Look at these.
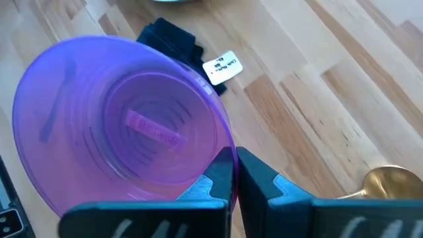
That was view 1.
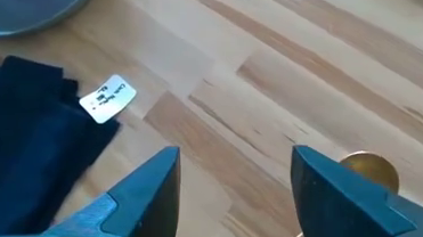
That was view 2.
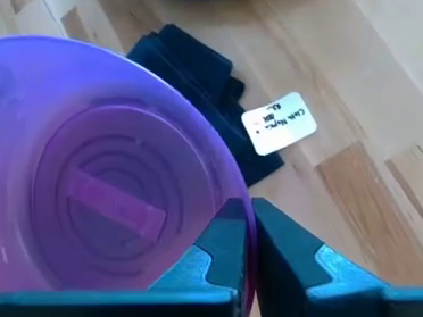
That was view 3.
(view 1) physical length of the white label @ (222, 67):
0.05m
